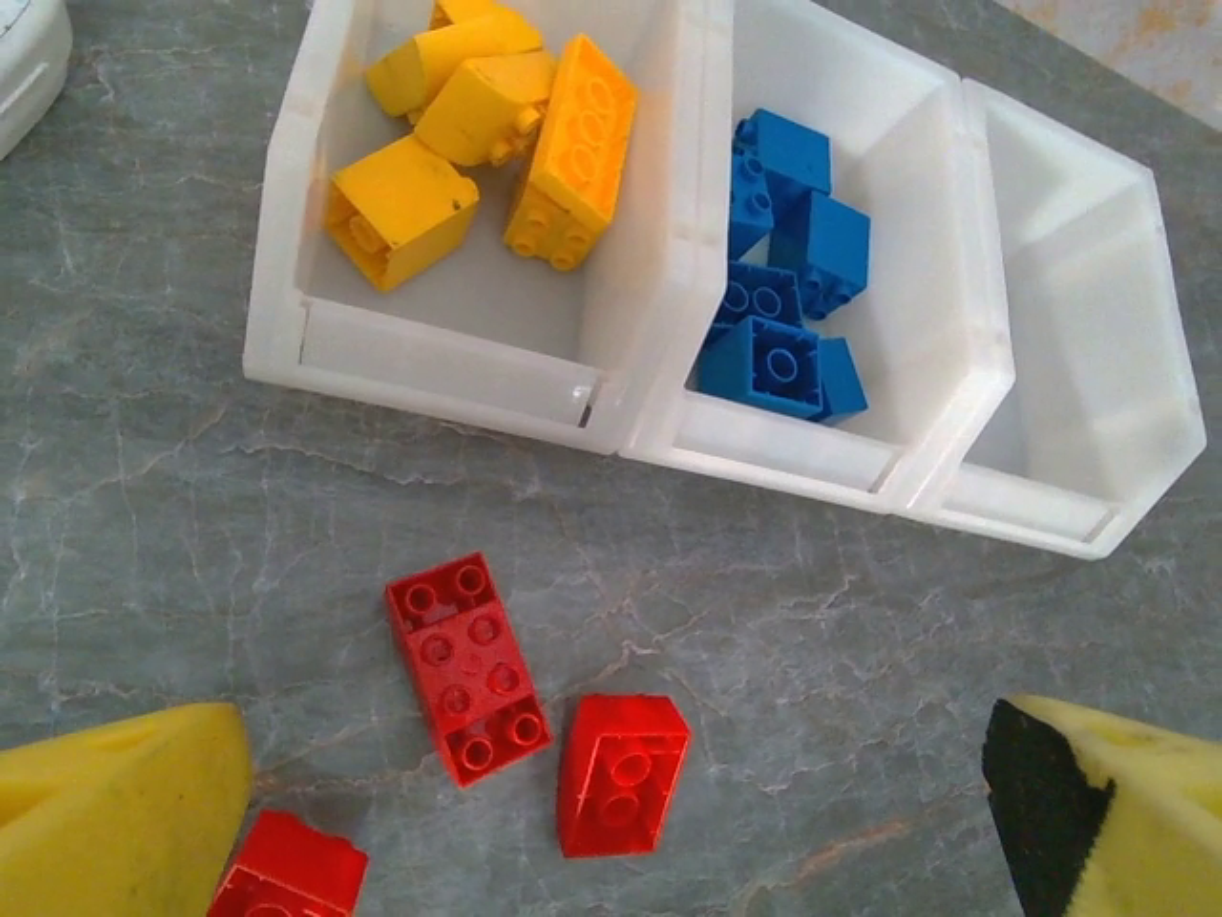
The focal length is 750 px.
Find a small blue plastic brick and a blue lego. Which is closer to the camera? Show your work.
Small blue plastic brick: at (760, 363), depth: about 27.5 cm
Blue lego: at (791, 151), depth: about 32.3 cm
Compare the depths: 27.5 < 32.3
Answer: small blue plastic brick
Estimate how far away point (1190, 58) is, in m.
0.552
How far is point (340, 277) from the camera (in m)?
0.264
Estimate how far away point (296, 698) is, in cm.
22.4
